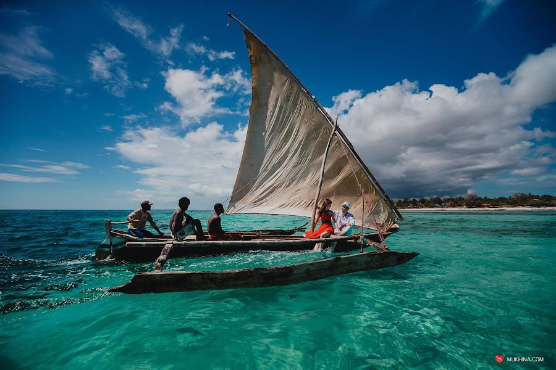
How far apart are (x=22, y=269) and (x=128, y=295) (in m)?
6.30

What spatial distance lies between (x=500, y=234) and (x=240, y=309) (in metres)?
25.7

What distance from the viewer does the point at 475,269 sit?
8594mm

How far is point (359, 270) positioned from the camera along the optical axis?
7.37 meters

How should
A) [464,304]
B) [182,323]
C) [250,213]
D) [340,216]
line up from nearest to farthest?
[182,323] → [464,304] → [340,216] → [250,213]

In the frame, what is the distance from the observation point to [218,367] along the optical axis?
11.2 feet

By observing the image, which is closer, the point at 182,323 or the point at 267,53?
the point at 182,323

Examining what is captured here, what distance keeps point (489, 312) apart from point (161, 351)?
667 cm

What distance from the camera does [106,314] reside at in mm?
4902

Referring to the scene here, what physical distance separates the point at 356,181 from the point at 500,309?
7.23 metres

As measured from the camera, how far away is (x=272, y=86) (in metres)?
12.5

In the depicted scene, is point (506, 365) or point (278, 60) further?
point (278, 60)

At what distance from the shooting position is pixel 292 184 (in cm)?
1238

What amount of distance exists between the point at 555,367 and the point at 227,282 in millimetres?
5803

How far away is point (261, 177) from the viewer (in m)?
12.5

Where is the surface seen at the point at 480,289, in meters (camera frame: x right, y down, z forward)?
(5.72, 2.95, 6.43)

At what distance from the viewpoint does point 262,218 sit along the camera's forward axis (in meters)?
51.7

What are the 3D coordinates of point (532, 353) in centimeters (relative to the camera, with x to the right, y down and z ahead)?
(417, 276, 373)

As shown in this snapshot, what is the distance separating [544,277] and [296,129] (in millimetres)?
11136

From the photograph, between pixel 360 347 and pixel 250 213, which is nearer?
pixel 360 347

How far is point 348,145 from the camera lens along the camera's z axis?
11.5 m

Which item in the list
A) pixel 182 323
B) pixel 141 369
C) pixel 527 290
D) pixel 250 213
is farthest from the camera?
pixel 250 213

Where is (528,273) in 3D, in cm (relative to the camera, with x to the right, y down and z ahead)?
(904, 320, 823)
